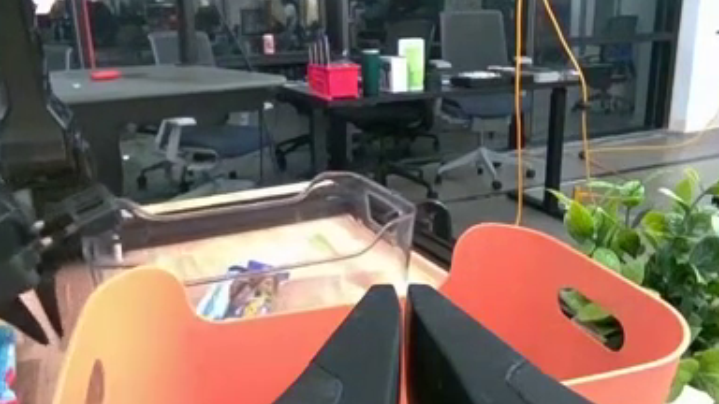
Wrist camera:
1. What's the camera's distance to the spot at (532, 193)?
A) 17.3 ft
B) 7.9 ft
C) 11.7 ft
C
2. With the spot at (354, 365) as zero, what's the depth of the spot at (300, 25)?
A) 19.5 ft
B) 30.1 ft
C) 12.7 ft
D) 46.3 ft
C
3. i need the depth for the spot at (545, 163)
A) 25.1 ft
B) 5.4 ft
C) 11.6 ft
C
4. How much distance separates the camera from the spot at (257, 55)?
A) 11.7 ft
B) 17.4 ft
A
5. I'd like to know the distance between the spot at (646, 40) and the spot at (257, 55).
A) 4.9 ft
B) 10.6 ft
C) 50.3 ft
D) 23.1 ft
B
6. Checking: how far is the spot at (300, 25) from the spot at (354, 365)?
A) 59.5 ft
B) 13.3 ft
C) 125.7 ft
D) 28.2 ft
B
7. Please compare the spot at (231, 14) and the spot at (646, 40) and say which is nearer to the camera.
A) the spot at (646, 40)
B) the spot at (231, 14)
B
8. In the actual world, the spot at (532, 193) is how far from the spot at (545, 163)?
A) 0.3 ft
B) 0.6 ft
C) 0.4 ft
B
